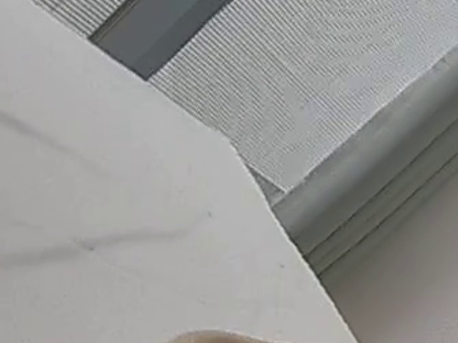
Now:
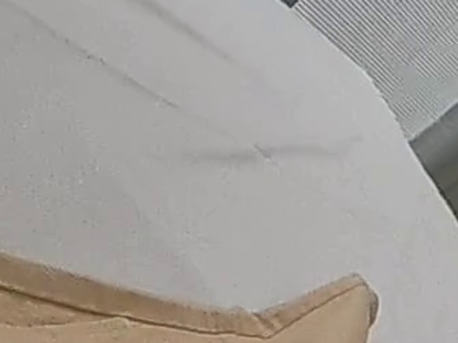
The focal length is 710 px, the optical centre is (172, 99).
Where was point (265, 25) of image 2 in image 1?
[108, 105]
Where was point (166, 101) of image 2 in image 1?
out of view
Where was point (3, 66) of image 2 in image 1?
out of view
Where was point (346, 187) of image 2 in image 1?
[184, 268]
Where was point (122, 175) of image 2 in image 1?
out of view
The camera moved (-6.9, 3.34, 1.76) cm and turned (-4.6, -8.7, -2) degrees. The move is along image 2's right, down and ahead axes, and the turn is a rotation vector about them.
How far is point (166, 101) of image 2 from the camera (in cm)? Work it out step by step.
Match in image 1: out of view, so can't triangulate
Depth by eye ~ 58.3 cm
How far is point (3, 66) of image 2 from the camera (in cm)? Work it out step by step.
Match in image 1: out of view, so can't triangulate
Depth by eye ~ 42.9 cm
